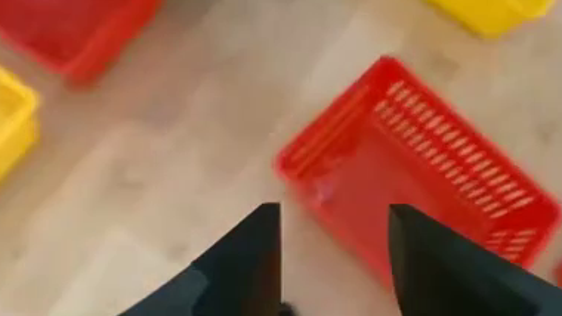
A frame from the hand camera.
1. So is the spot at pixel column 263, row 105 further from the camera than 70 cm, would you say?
no
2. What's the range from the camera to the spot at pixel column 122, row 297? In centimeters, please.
roughly 29.9 cm
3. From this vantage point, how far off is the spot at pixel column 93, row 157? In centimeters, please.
roughly 32.2 cm
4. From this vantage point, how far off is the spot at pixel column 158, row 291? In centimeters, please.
roughly 6.8 cm
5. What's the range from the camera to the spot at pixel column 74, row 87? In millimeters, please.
roughly 334 mm
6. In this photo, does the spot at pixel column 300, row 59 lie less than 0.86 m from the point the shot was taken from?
yes
